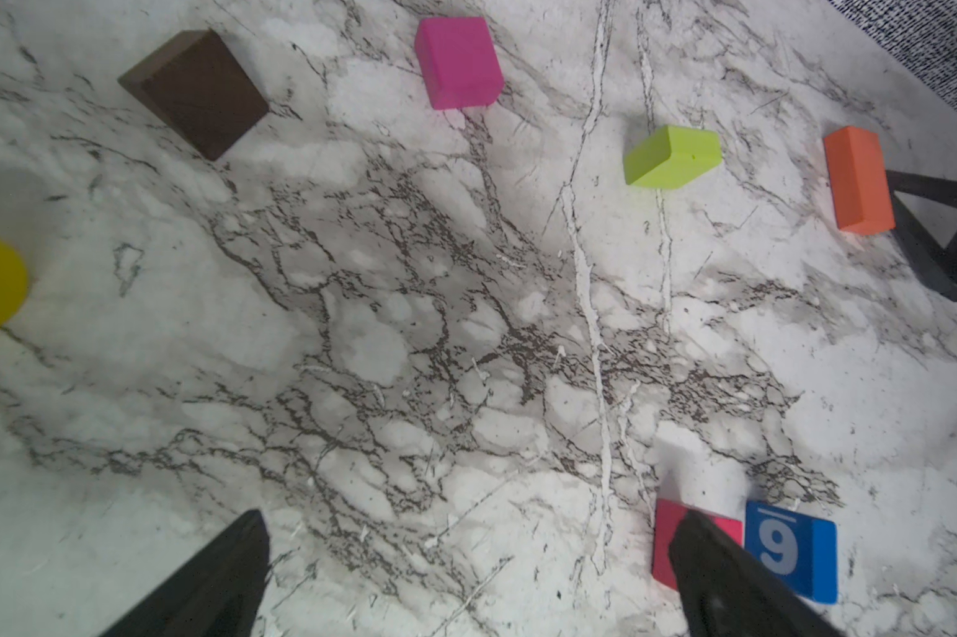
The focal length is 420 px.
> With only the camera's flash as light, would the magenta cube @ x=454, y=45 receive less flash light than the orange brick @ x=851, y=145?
no
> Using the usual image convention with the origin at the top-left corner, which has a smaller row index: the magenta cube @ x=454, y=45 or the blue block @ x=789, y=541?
the magenta cube
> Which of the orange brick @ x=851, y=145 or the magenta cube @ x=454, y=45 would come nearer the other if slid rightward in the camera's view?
the magenta cube
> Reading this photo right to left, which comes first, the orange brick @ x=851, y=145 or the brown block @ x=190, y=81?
the orange brick
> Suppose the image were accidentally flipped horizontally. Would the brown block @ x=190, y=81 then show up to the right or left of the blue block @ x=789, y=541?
right
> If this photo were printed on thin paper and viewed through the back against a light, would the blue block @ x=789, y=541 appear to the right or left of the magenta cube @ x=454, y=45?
left
